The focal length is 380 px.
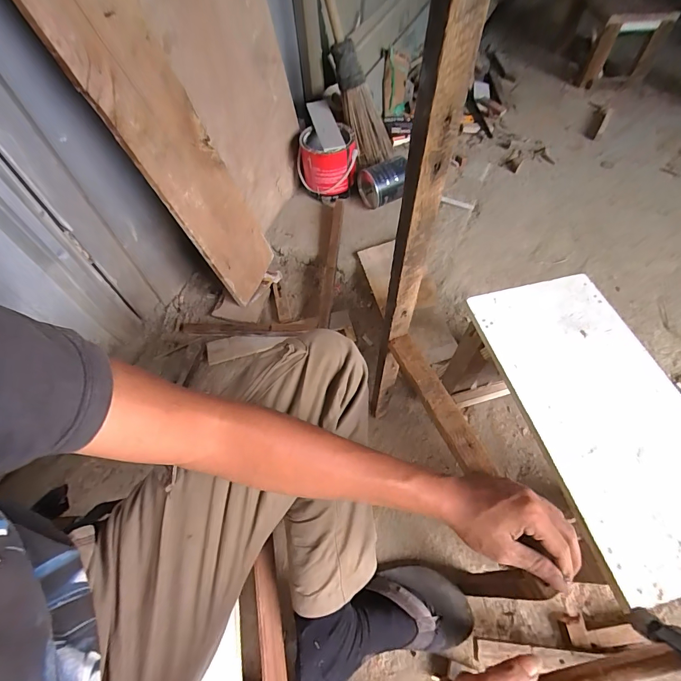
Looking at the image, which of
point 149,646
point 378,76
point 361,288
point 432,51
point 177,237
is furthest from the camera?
point 378,76

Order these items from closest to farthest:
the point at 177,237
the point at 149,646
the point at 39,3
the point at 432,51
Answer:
the point at 432,51 < the point at 149,646 < the point at 39,3 < the point at 177,237

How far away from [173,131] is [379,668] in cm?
96.4

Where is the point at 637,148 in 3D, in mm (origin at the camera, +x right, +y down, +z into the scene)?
(900, -582, 1146)

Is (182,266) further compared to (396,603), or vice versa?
(182,266)

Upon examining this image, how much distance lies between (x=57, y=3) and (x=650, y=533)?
985 mm

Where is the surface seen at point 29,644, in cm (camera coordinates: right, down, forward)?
(-19.1, 18.7, 23.3)

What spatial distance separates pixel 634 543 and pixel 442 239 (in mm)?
764

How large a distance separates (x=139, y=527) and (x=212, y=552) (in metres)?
0.082

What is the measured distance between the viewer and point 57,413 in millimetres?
245

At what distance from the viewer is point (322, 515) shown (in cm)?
49.7

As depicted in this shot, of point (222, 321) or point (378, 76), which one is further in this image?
point (378, 76)

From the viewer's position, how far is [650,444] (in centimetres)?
48.5

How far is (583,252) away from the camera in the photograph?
95.8 cm

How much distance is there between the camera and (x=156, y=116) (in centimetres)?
64.7

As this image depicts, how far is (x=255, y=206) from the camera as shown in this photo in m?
1.024

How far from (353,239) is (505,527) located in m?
0.840

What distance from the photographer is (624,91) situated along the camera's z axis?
1413 mm

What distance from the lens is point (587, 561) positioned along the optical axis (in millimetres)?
452

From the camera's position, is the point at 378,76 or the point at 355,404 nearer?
the point at 355,404

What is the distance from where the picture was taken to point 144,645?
1.119ft

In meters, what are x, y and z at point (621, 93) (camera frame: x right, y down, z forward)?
(1.047, -0.920, 1.408)

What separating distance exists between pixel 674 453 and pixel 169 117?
929mm
